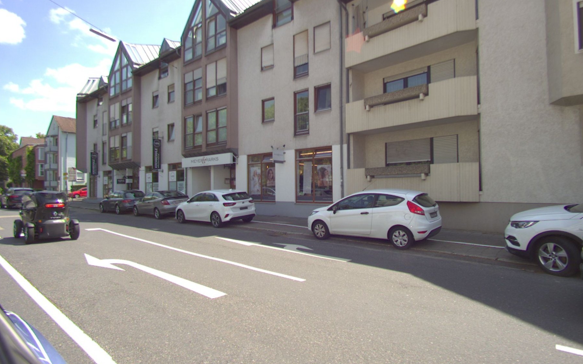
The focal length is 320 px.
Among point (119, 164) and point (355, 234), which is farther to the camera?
point (119, 164)

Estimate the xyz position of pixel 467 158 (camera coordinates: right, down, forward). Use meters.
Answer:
(6.32, -0.81, 11.57)

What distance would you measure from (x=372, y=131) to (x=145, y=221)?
12895 millimetres

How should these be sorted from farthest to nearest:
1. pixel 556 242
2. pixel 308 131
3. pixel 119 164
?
pixel 119 164
pixel 308 131
pixel 556 242

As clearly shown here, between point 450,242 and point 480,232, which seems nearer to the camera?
point 450,242

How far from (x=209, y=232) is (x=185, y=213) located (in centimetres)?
243

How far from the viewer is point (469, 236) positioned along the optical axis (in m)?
10.0

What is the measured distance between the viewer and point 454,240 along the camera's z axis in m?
9.38

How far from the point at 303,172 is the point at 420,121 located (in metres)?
6.16

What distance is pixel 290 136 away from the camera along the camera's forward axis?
52.8 ft

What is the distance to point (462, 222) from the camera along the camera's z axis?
10.7 metres

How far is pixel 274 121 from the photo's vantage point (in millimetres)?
16903

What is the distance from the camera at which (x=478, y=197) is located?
406 inches

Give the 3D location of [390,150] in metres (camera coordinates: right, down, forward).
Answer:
(4.23, -1.30, 13.70)

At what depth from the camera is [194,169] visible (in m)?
20.3

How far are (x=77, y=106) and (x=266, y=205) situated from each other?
2853 cm

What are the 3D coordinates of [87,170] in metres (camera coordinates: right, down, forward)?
(-21.25, -1.20, 33.55)

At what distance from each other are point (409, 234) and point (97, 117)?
33829 mm

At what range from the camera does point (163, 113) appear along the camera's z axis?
24.1 metres

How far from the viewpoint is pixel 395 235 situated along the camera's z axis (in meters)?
8.18

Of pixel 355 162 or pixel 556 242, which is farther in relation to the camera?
pixel 355 162

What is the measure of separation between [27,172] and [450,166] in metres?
69.6

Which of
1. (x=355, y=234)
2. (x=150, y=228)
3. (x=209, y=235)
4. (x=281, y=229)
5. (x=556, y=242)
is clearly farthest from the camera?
(x=150, y=228)
